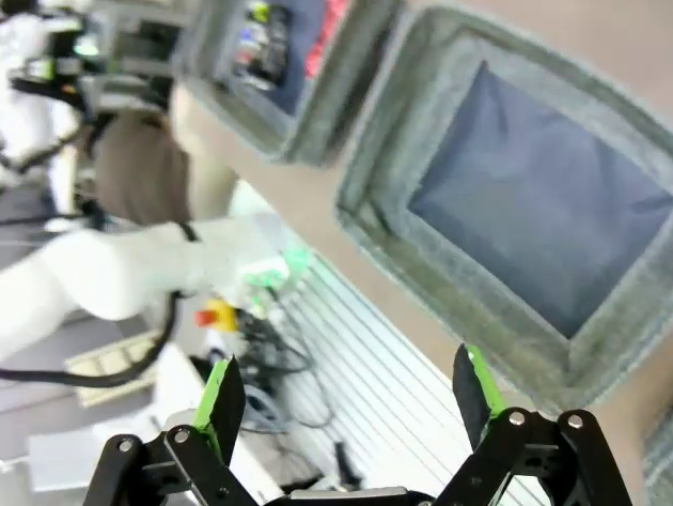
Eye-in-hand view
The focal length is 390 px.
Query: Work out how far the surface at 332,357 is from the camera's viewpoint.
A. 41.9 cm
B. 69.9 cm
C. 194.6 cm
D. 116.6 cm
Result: B
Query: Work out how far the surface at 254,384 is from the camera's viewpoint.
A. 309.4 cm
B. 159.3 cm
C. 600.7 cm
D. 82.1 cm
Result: D
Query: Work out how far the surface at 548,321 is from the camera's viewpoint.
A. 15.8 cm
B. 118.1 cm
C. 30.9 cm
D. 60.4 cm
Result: C
